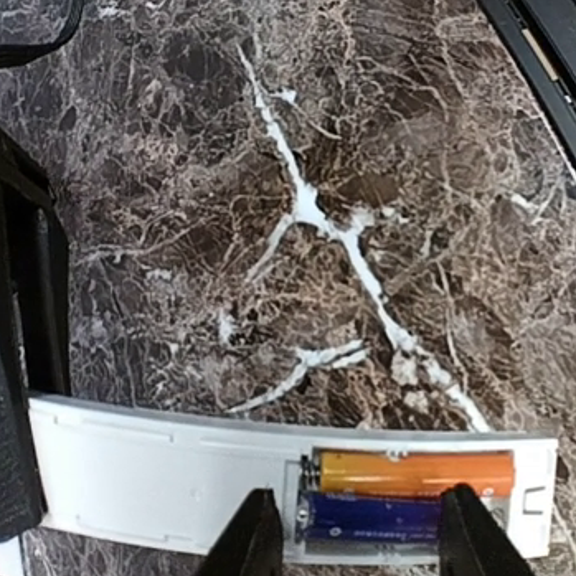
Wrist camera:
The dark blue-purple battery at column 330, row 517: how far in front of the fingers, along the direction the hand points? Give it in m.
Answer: 0.006 m
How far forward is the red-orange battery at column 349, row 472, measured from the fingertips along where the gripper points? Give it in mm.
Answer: 15 mm
